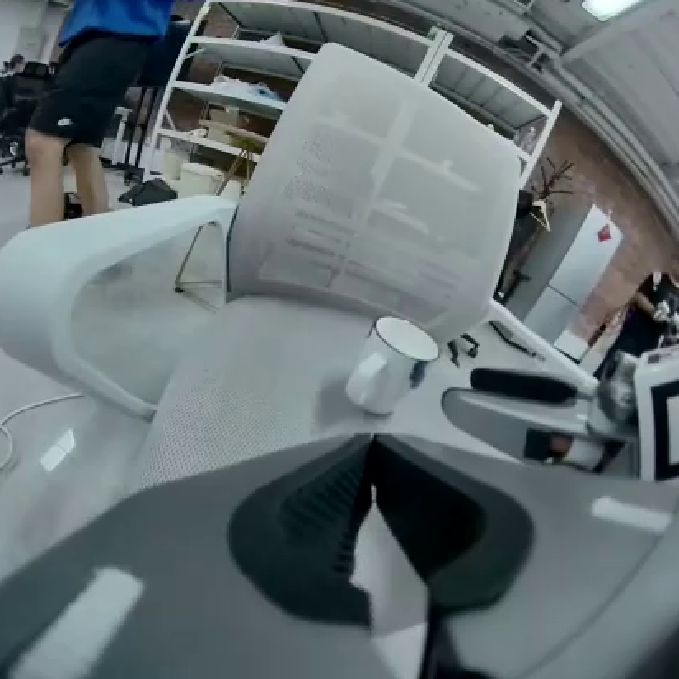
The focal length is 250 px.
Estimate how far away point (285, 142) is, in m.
0.29
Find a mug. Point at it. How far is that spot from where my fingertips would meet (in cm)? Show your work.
Where the fingertips would meet: at (385, 425), depth ≈ 11.0 cm
Mug: at (393, 366), depth ≈ 22.2 cm
Ahead = object depth - fingertip depth = 22.2 - 11.0 = 11.2 cm
Right of the fingertips ≈ 1.4 cm
Down from the fingertips ≈ -0.3 cm
Total distance = √(ahead² + right² + down²) = √(11.2² + 1.4² + (-0.3)²) = 11.3 cm
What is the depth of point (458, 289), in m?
0.45
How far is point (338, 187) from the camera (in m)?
0.34
